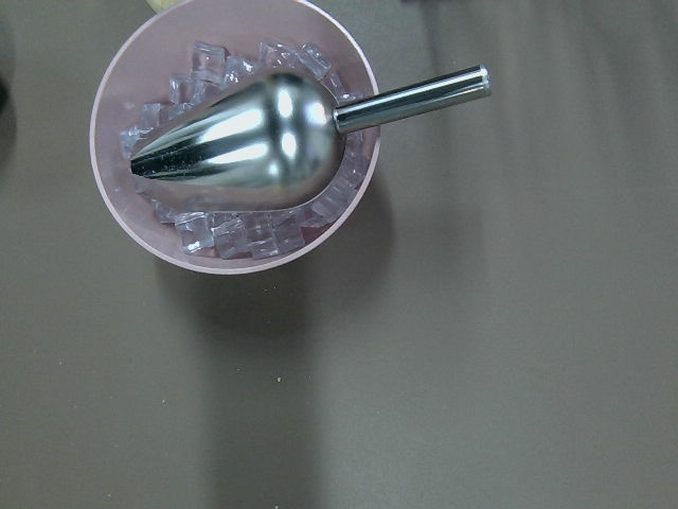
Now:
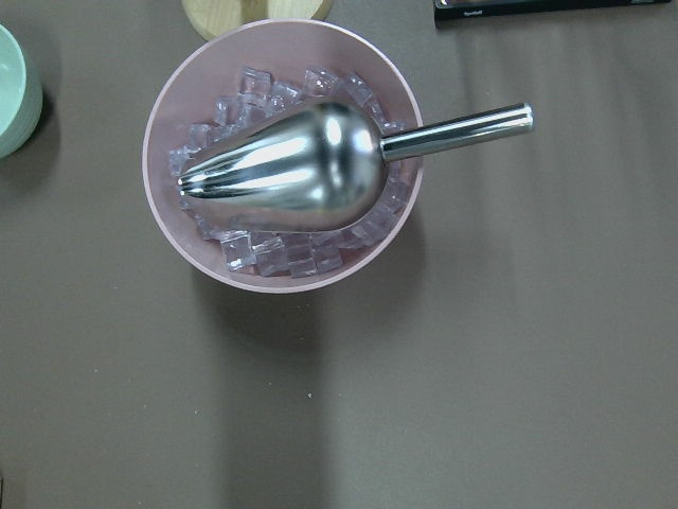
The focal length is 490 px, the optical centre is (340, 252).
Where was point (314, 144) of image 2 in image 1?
[265, 118]
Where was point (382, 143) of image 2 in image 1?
[336, 114]
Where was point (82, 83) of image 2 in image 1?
[36, 67]
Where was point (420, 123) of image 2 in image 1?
[376, 92]
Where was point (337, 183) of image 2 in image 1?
[291, 158]
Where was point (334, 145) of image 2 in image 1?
[285, 118]
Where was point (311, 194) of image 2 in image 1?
[266, 171]
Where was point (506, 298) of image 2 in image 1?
[478, 273]
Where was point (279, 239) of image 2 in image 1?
[238, 219]
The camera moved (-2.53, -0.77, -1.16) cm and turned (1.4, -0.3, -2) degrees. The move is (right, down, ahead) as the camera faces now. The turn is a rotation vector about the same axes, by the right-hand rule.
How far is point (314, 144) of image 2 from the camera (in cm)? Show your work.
Same point in image 1: (265, 118)
Lens distortion: small
With the camera's turn undone = (265, 118) rotated by (-1.4, 0.3, 2) degrees = (273, 128)
Parallax in x = 273 - 314 = -41 px
Pixels from centre = 273 - 340 = -67 px
Depth = (focal length · move right - pixels from centre · move ahead) / parallax = (490 · (-2.53) - (-67) · (-1.16)) / (-41) = (-1239.7 - 77.72) / (-41) = -1317.42 / (-41) = 32.1 cm
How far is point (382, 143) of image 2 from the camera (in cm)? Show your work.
Same point in image 1: (336, 114)
Lens distortion: small
With the camera's turn undone = (336, 114) rotated by (-1.4, 0.3, 2) degrees = (343, 127)
Parallax in x = 343 - 382 = -39 px
Pixels from centre = 343 - 340 = 3 px
Depth = (focal length · move right - pixels from centre · move ahead) / parallax = (490 · (-2.53) - 3 · (-1.16)) / (-39) = (-1239.7 - (-3.48)) / (-39) = -1236.22 / (-39) = 31.7 cm
